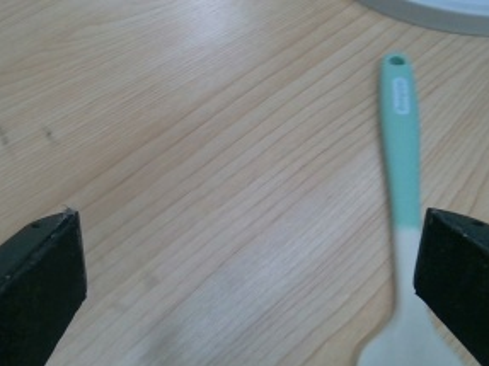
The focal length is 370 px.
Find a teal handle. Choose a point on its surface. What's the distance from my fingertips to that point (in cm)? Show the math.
Where the fingertips would meet: at (242, 229), depth ≈ 11.4 cm
Teal handle: at (397, 94), depth ≈ 18.3 cm
Ahead = object depth - fingertip depth = 18.3 - 11.4 = 6.9 cm
Right of the fingertips ≈ 8.3 cm
Down from the fingertips ≈ -6.2 cm
Total distance = sqrt(ahead^2 + right^2 + down^2) = sqrt(6.9^2 + 8.3^2 + (-6.2)^2) = 12.4 cm
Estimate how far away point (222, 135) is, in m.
0.19
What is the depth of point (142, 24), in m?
0.23
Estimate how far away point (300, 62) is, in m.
0.21
